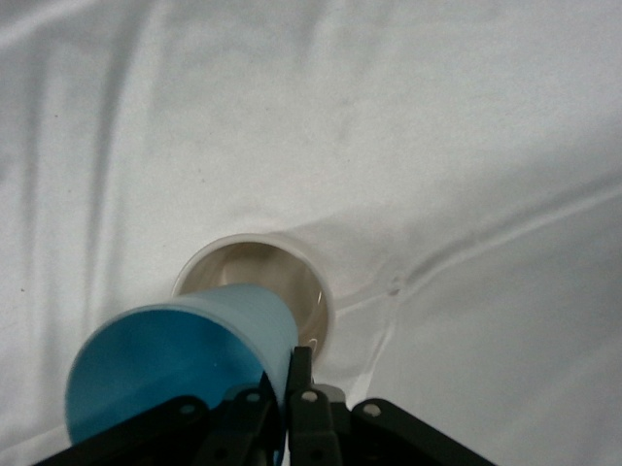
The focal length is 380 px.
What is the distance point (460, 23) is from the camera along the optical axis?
0.278 metres

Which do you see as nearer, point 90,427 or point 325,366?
point 90,427

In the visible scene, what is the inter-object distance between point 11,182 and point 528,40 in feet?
1.360

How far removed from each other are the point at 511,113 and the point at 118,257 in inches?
12.75

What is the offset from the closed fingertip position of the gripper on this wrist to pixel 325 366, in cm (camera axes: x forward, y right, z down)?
(13.3, 1.9, 4.0)

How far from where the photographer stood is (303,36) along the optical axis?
11.14 inches

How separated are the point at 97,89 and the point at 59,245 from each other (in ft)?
0.417

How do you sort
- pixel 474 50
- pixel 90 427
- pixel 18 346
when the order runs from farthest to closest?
pixel 18 346
pixel 474 50
pixel 90 427

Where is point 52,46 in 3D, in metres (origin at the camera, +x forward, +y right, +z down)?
(0.292, -0.204, -0.149)

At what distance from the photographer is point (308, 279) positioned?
0.961 feet

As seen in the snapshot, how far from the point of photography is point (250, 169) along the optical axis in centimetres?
29.1

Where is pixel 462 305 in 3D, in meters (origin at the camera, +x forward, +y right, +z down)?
(0.289, 0.114, 0.052)

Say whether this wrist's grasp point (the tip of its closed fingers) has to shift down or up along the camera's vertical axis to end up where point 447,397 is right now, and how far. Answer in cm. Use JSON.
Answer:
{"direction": "down", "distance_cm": 6.4}

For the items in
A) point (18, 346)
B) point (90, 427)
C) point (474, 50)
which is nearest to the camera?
point (90, 427)

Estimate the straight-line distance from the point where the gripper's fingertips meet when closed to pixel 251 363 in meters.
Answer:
0.045

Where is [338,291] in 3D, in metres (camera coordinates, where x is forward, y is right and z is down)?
(0.293, 0.019, 0.042)

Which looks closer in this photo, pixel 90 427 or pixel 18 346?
pixel 90 427

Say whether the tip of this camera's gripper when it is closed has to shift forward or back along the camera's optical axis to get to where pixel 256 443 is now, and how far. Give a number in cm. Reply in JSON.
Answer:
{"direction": "back", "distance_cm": 6.9}

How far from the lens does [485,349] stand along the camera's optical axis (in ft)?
0.953

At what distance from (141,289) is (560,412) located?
0.343 metres

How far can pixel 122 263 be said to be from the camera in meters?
0.299

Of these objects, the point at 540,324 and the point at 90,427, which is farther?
the point at 540,324

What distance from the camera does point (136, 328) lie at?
160 millimetres

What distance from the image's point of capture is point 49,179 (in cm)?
29.8

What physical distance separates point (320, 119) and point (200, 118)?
9.2 centimetres

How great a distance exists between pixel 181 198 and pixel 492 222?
0.240m

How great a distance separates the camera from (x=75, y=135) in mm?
295
